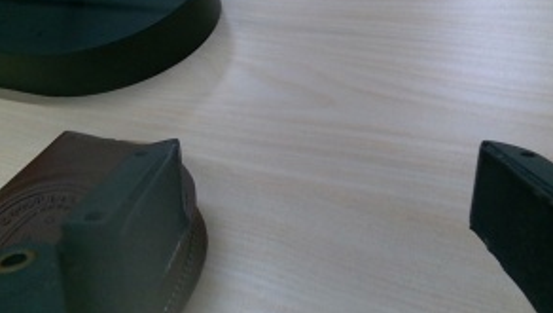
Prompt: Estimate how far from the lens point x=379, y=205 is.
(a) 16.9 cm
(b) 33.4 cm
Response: (a) 16.9 cm

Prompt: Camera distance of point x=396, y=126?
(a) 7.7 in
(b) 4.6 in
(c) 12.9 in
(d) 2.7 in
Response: (a) 7.7 in

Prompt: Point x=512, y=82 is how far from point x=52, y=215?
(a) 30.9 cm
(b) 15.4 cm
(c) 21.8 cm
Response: (c) 21.8 cm

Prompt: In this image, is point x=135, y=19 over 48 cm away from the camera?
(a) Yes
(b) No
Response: (b) No

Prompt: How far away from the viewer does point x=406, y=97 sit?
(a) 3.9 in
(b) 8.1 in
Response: (b) 8.1 in

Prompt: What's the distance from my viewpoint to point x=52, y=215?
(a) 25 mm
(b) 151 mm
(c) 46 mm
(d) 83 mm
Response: (b) 151 mm

